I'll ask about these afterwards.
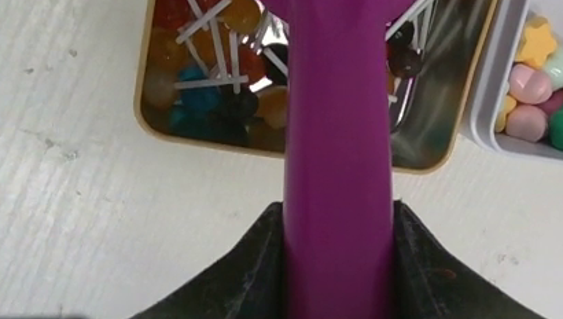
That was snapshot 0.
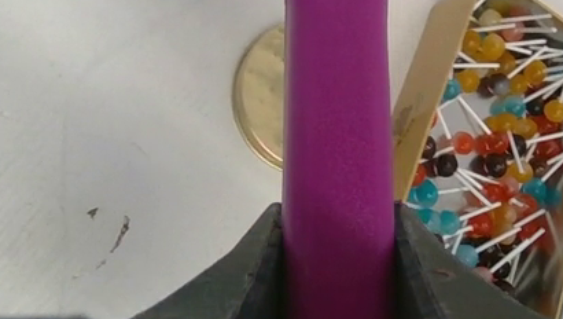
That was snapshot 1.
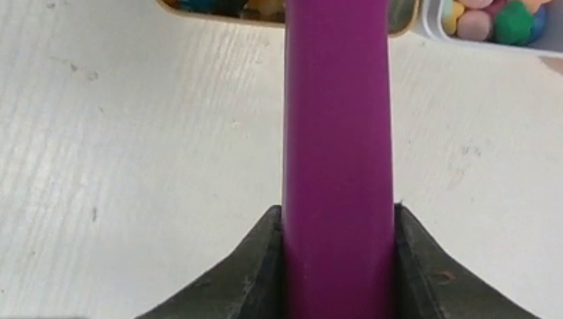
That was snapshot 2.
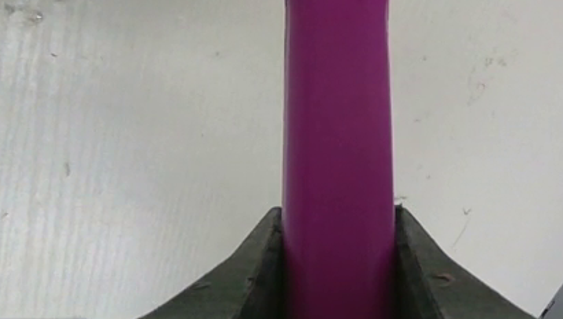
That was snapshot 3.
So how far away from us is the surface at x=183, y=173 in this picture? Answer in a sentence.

The depth is 288 mm.

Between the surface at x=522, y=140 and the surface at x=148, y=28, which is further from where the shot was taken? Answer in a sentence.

It would be the surface at x=522, y=140.

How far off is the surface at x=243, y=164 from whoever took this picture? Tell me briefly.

About 294 mm from the camera.

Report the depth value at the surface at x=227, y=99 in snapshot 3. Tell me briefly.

Around 271 mm.

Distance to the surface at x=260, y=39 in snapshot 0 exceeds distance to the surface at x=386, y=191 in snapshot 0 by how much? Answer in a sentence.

It's 94 mm farther away.

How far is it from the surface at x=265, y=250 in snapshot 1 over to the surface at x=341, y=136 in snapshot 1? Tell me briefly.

Straight line: 27 mm.

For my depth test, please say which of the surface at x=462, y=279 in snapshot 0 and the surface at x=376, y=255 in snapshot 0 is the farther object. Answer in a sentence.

The surface at x=376, y=255 in snapshot 0 sits farther back.

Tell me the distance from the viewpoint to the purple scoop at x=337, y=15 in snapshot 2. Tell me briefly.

Estimated at 128 mm.

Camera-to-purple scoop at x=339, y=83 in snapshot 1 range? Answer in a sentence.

I'd say 120 mm.

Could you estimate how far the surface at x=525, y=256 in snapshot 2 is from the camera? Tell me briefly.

397 mm from the camera.

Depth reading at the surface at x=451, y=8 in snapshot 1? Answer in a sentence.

That's 333 mm.

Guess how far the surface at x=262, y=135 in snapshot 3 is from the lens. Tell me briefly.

Approximately 288 mm.

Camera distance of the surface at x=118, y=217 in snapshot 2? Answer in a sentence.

Its depth is about 309 mm.

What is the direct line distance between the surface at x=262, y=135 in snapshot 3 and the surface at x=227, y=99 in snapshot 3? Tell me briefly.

Around 27 mm, point to point.

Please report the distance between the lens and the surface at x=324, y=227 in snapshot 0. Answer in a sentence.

Its depth is about 117 mm.

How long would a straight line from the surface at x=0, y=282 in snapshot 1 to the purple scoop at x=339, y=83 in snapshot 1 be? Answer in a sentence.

My estimate is 213 mm.

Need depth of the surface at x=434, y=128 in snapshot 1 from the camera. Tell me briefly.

Looks like 345 mm.

